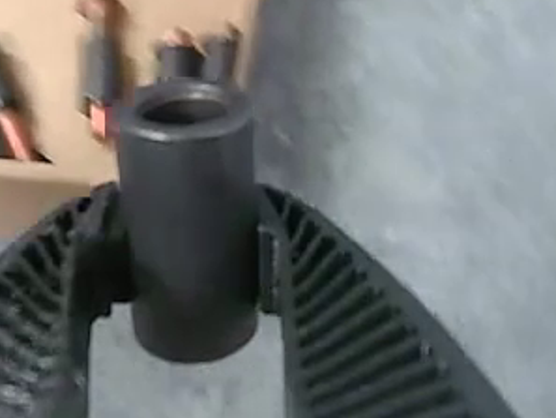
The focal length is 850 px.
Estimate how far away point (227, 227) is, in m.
0.123
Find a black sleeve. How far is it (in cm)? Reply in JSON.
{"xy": [186, 201], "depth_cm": 12.0}
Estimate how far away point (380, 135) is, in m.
0.354
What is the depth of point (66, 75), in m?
0.371
